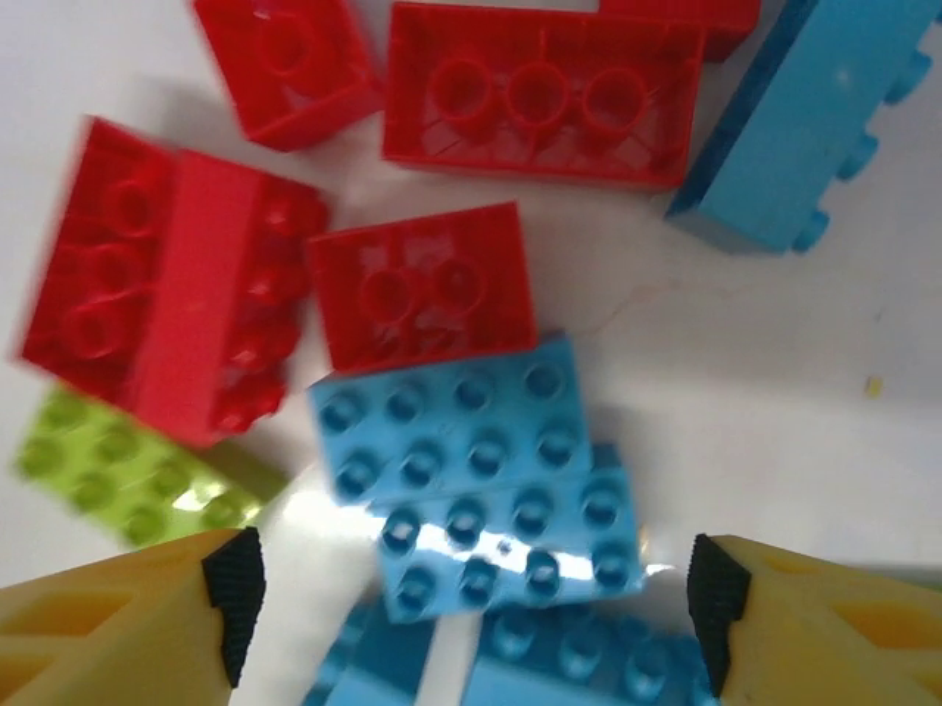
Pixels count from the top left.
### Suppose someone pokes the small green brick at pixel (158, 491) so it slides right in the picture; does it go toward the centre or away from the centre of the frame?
Toward the centre.

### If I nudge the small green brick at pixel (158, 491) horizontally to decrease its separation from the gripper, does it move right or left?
Right.

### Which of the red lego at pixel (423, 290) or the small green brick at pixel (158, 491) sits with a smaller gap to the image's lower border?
The small green brick.

